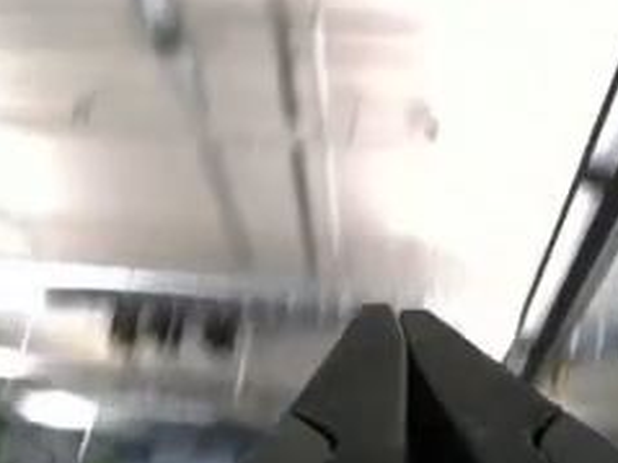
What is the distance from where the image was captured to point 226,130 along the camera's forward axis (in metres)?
3.228

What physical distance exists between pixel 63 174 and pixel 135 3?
1110 mm

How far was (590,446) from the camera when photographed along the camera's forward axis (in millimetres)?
69

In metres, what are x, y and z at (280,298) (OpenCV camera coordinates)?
(-0.138, 0.328, 4.132)

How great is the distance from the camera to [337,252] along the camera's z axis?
12.529ft

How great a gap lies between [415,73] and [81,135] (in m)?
1.349

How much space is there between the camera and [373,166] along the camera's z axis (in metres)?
3.338

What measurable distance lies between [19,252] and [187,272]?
81.7cm

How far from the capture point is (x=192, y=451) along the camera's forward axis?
202.75 inches

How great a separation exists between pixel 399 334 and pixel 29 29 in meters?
2.961

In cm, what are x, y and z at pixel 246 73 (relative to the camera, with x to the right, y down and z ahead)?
(-21.6, -55.4, 292.9)

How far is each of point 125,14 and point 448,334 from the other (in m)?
2.789

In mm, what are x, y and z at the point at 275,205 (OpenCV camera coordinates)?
(-145, -114, 3663)

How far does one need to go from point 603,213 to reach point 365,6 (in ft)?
3.158

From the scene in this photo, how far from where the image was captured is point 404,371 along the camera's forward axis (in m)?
0.086

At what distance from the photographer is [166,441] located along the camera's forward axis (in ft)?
17.039

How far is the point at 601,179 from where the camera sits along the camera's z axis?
7.853 feet

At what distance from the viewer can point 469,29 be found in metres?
2.638
